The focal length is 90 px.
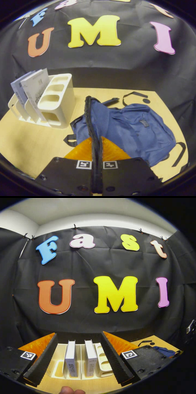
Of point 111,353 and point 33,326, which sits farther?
point 33,326

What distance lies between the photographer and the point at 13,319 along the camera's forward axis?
1.462ft

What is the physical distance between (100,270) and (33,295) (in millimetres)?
554

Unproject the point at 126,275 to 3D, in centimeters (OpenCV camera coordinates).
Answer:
(21.0, -16.5, 58.6)

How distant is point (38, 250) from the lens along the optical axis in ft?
1.872

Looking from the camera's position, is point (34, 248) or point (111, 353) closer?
point (111, 353)

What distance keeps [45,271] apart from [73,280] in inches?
10.10

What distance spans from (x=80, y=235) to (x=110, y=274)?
50.9cm

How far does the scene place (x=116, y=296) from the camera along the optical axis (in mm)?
572

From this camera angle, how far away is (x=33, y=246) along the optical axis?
558 mm

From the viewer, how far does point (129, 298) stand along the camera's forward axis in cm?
57.8

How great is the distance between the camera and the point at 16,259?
1.511ft

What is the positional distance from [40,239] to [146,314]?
1.271 m

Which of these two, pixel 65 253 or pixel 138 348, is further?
pixel 65 253

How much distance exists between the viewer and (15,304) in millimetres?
480

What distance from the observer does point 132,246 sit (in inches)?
23.46

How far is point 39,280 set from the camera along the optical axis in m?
0.556

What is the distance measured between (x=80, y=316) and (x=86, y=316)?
39mm

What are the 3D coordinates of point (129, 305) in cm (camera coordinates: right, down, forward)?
(22.6, 7.3, 57.8)

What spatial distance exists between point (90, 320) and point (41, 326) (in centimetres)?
38.8

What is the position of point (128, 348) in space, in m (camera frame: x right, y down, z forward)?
(0.045, 0.077, 0.089)
